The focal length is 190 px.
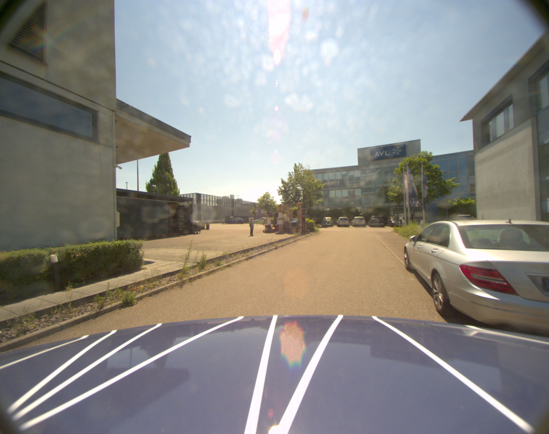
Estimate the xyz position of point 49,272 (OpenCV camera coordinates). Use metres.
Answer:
(-4.47, 1.04, 3.81)

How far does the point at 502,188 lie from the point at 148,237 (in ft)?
79.8

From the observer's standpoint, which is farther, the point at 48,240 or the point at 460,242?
the point at 48,240

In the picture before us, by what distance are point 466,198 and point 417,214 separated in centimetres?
751

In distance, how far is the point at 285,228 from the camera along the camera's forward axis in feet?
69.9

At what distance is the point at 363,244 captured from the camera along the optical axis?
11.8 meters

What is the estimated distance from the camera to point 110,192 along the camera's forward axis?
575 centimetres

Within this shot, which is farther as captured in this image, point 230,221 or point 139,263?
point 230,221

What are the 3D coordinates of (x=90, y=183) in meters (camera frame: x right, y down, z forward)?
(-5.13, -0.99, 5.34)

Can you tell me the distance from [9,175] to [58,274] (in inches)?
94.3

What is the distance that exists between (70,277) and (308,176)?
31.4 metres

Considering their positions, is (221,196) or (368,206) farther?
(221,196)

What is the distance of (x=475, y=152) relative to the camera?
14.5m

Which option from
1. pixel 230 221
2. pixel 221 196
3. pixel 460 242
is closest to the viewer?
pixel 460 242

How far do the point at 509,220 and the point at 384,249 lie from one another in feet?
27.4

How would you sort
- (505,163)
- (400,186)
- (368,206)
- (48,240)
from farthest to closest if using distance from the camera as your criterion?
(368,206) → (400,186) → (505,163) → (48,240)

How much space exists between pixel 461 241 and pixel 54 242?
8.38m

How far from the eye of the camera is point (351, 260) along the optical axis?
757cm

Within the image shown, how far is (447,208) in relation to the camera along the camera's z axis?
2866 cm

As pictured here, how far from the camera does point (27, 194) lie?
14.2 ft

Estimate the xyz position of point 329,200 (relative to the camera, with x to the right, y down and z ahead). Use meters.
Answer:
(10.91, -3.74, 38.83)

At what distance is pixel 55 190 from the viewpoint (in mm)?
4723

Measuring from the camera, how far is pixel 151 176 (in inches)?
828
